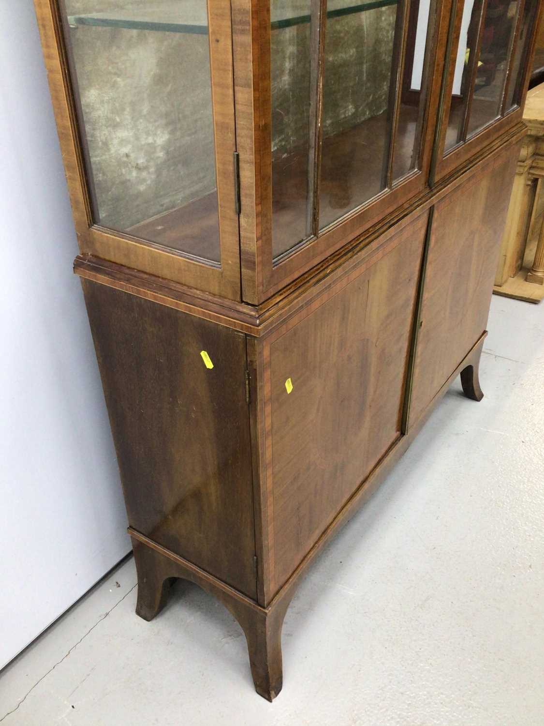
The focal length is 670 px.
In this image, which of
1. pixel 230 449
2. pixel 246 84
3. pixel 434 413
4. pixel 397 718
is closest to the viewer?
pixel 246 84

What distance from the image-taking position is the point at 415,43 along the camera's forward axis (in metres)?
1.13

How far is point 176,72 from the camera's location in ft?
2.81

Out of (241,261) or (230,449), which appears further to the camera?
(230,449)

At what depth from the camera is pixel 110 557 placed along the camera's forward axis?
1.54 m

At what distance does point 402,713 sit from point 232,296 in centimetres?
91

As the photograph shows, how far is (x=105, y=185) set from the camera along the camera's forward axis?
100 centimetres

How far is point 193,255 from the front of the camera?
930 millimetres

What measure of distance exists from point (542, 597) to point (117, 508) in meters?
0.98

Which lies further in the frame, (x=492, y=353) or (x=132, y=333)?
(x=492, y=353)

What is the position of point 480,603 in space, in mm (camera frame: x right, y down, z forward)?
(468, 540, 1496)

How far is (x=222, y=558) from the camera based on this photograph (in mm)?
1225

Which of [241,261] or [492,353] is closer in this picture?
[241,261]

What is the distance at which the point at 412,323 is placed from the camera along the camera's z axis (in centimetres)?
148

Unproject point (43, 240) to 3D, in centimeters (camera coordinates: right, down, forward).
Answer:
(-39, -21, 112)

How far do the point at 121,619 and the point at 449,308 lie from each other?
3.50ft

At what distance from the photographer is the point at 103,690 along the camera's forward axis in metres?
1.32

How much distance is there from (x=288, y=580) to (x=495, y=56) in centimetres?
118

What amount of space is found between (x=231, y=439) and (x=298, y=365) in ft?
0.51

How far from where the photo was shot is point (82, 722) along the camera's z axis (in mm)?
1270

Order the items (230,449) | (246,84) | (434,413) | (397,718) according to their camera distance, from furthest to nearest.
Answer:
(434,413), (397,718), (230,449), (246,84)

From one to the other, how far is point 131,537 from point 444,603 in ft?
2.33

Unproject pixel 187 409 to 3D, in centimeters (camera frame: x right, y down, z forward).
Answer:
(-14, 8, 108)
